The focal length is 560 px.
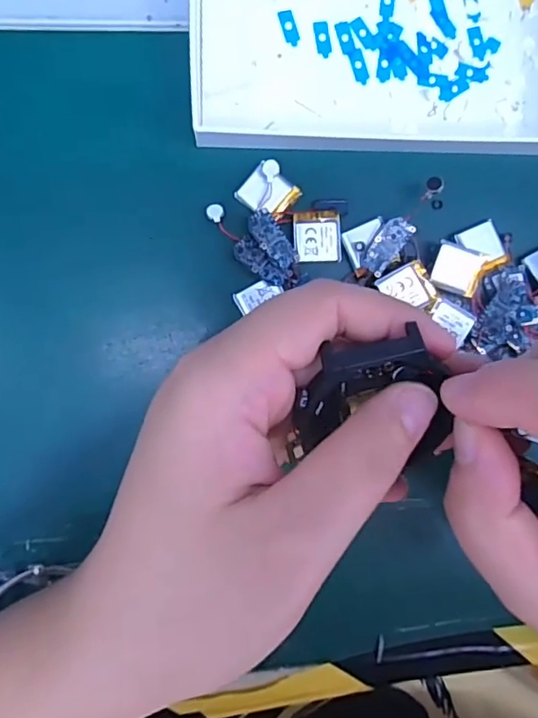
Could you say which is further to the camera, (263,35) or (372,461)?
(263,35)

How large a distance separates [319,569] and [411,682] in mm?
220

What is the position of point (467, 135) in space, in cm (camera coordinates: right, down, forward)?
(9.5, -10.7, 25.3)

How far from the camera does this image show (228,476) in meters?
0.140

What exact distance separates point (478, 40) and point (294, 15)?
8.9 cm

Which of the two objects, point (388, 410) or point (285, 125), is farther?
point (285, 125)

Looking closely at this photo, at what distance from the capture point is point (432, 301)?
25.2cm

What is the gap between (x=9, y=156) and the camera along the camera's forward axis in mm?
442

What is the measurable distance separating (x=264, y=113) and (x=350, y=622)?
0.772 feet

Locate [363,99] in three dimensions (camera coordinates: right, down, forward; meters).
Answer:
(0.044, -0.122, 0.249)

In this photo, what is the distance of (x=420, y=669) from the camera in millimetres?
315

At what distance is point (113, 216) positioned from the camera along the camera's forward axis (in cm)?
49.3

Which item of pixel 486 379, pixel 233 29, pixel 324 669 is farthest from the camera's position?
pixel 324 669

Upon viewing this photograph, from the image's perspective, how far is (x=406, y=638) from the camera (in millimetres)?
272

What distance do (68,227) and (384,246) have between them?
0.330 m

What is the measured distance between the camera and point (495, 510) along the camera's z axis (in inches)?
5.77

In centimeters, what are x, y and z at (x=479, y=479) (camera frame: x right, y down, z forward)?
(5.5, 3.0, 14.8)

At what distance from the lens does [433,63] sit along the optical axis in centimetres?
25.0

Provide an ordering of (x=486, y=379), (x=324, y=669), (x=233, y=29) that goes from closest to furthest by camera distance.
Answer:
(x=486, y=379)
(x=233, y=29)
(x=324, y=669)

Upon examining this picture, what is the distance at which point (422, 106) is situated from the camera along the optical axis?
0.824ft

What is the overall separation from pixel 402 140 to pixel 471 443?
16.3 cm

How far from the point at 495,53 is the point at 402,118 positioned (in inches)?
2.22
